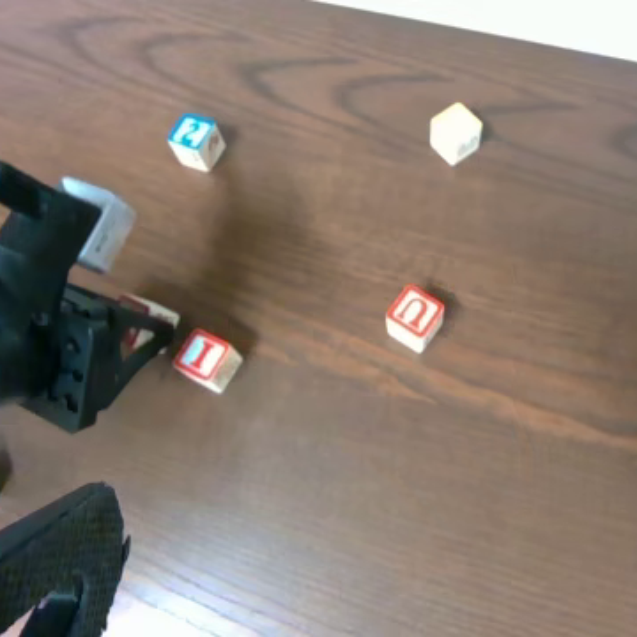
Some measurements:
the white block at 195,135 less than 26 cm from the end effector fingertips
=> nope
